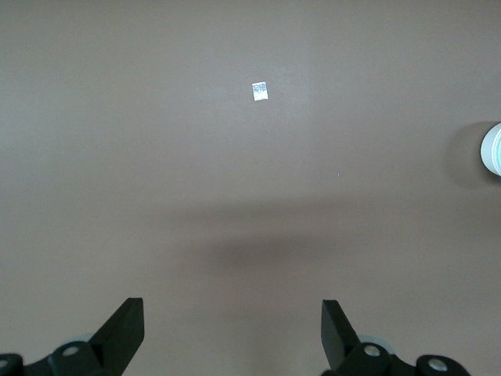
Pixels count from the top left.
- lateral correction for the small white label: right
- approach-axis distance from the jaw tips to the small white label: 394 mm
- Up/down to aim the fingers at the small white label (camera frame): up
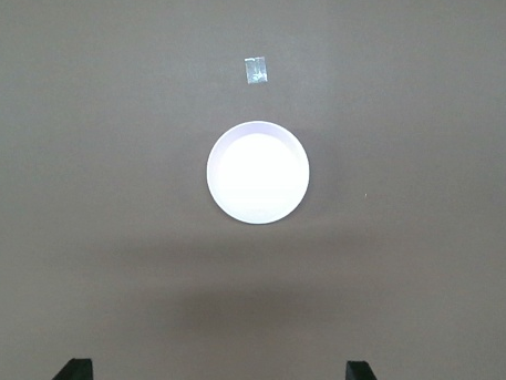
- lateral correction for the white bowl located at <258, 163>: right
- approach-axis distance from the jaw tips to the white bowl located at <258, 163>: 378 mm
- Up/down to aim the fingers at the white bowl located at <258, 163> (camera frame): up
